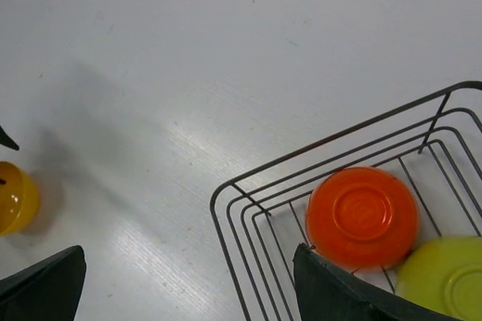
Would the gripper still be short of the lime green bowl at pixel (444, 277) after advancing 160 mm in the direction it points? nope
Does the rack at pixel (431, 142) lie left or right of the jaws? right
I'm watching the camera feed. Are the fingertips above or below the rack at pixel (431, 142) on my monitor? below
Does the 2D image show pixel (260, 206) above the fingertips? yep
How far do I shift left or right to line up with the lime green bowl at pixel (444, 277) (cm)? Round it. right 21 cm
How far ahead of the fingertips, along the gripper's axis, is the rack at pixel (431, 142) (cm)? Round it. 22 cm
